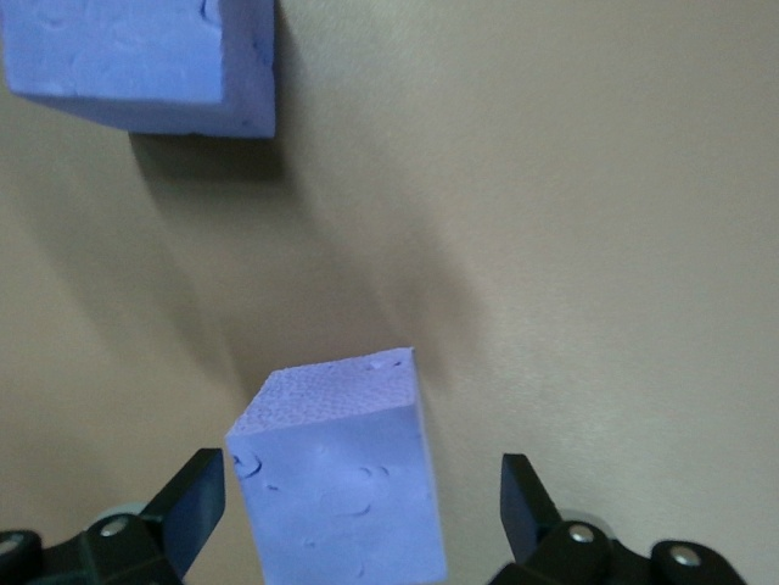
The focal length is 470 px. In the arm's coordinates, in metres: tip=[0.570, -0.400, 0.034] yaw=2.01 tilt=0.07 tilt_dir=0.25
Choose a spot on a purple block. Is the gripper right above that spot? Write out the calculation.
Purple block: at (342, 482)
Going straight down, the gripper lands at: (363, 476)
Error right in the picture: about -0.005 m
Error up in the picture: about 0.009 m
Picture right, in the arm's axes = (cos(yaw), sin(yaw)) = (cos(2.01), sin(2.01)) = (-0.425, 0.905)
Picture up, in the arm's axes = (-sin(yaw), cos(yaw)) = (-0.905, -0.425)
Move = error right * picture right + error up * picture up = -0.005 * (-0.425, 0.905) + 0.009 * (-0.905, -0.425) = (-0.006, -0.008) m
New position = tip + move = (0.570, -0.400) + (-0.006, -0.008) = (0.564, -0.408) m
Length of the move = sqrt((-0.006)^2 + (-0.008)^2) = 0.010 m
Lined up (within 0.02 m)? 0.010 < 0.02, so yes
